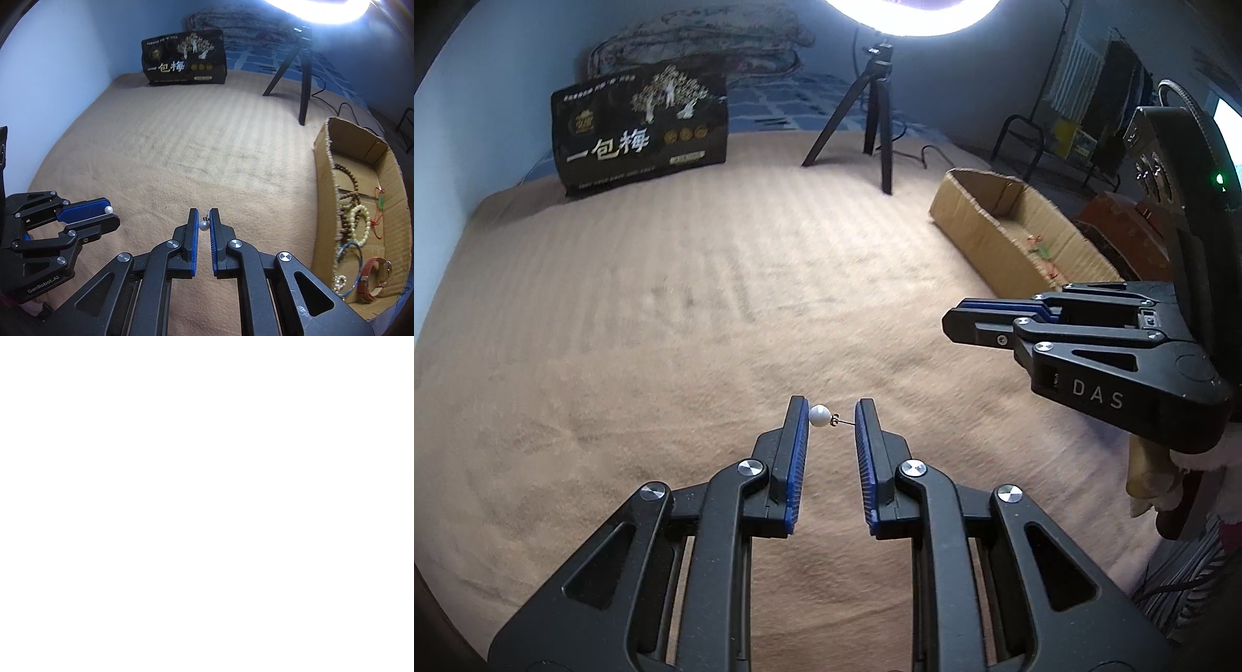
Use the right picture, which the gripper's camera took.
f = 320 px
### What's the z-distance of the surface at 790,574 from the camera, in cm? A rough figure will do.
13

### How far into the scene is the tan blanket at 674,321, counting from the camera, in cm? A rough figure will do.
21

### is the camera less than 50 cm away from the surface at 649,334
Yep.

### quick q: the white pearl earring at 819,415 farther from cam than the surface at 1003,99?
Nope.

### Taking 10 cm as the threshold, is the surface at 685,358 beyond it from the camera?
Yep.

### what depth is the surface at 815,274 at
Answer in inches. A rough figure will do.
10

